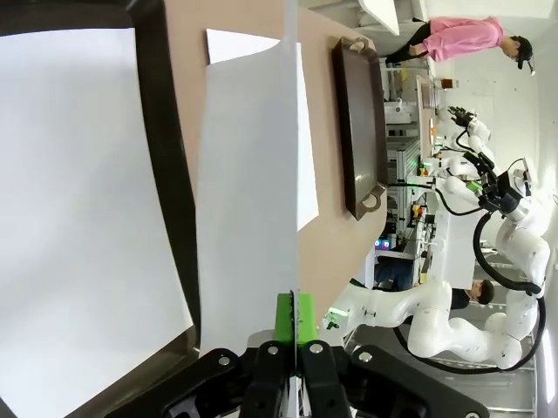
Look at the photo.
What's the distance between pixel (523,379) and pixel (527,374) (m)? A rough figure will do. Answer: 0.1
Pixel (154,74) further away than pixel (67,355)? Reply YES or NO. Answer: YES
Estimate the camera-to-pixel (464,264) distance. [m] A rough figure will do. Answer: 2.1
